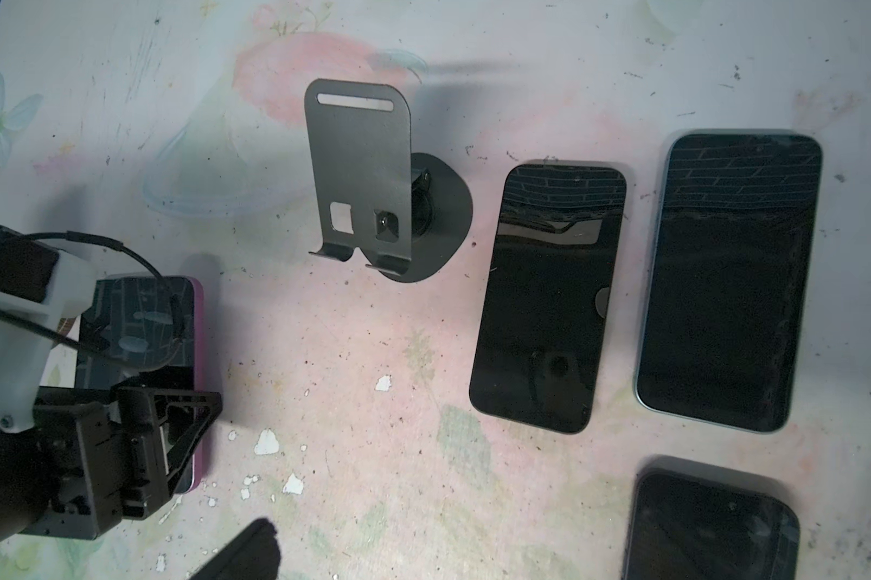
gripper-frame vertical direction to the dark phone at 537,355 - Down
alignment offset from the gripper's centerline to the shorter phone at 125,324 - Left by 0.269m, down by 0.050m
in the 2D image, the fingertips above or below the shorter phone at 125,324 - Below
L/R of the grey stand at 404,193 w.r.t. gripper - Left
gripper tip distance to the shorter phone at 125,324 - 0.348m
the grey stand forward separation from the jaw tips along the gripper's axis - 0.133m
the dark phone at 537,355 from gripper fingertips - 0.140m
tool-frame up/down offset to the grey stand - Up by 0.059m
